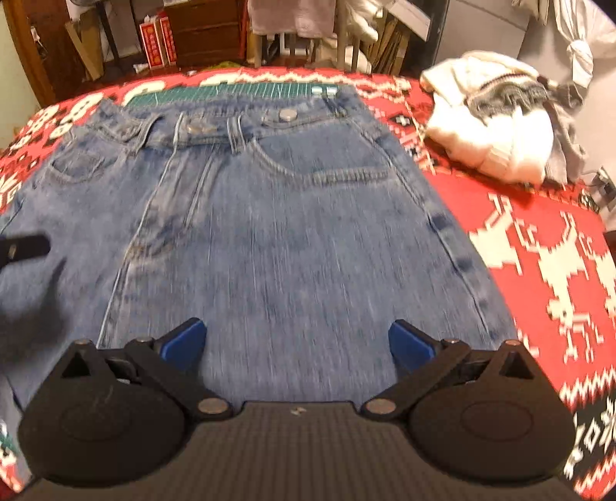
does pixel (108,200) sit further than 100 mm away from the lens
yes
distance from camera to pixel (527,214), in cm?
20.5 cm
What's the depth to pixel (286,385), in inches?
5.2 in
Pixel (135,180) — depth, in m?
0.204 m
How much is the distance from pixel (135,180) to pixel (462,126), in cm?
28.9 cm
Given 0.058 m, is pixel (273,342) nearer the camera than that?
no
